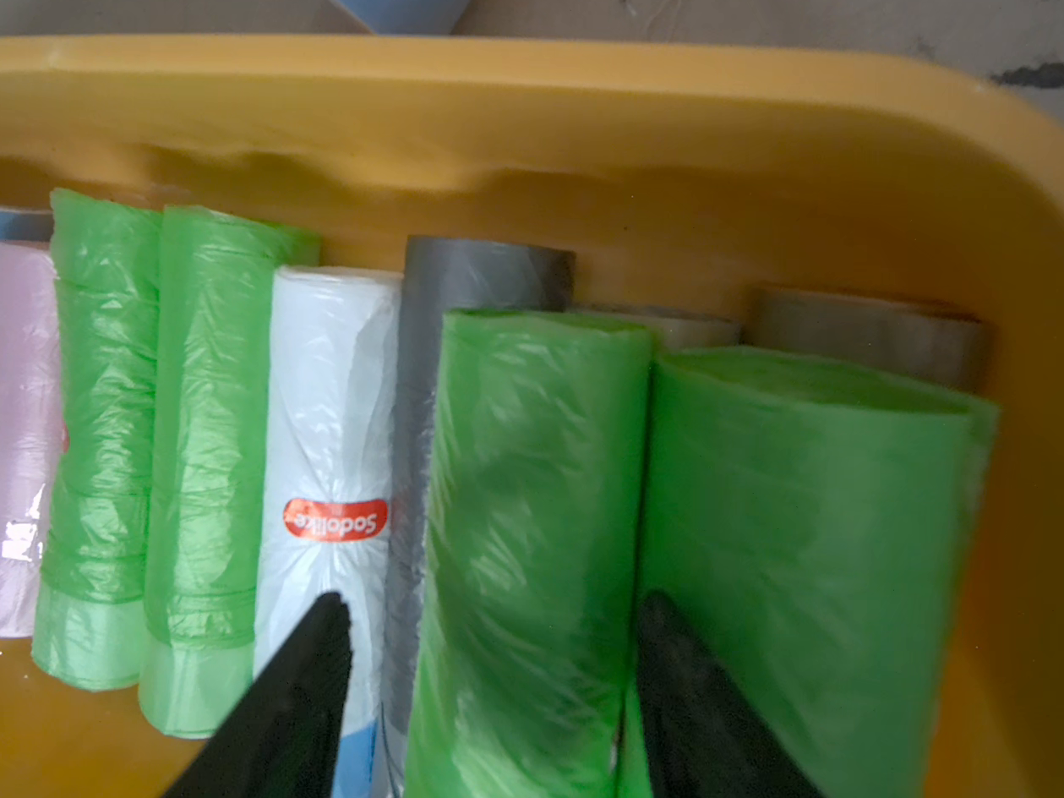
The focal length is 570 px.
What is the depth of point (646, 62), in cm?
9.8
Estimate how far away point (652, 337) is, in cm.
10.4
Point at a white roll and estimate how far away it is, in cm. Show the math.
Pixel: (335, 310)
Opposite edges: (262, 541), (387, 548)
Size in pixels = √((387 - 262)² + (548 - 541)²) = 125 px
Actual size ≈ 3.5 cm
Depth = focal length · actual size / size in pixels = 570 · 3.5 / 125 = 16.0 cm
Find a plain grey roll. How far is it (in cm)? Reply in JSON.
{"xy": [927, 342], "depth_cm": 10.9}
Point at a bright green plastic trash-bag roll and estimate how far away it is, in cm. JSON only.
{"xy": [543, 377], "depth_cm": 9.7}
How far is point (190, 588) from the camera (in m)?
0.170
